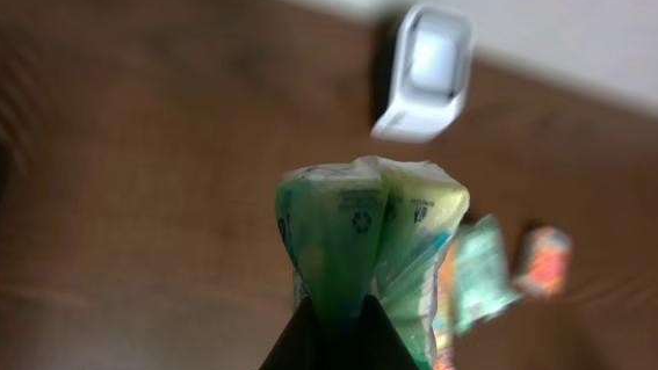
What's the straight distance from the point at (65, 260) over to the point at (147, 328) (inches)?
approx 3.5 inches

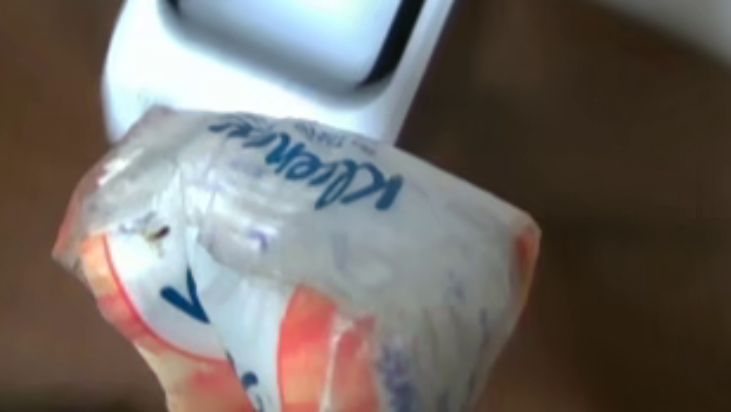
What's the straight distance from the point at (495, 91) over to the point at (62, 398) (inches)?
approx 7.5 inches

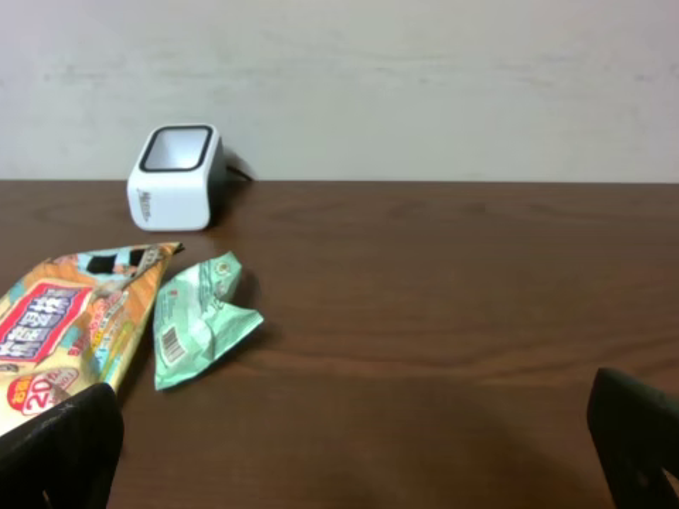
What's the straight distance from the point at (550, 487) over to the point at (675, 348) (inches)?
approx 6.4 inches

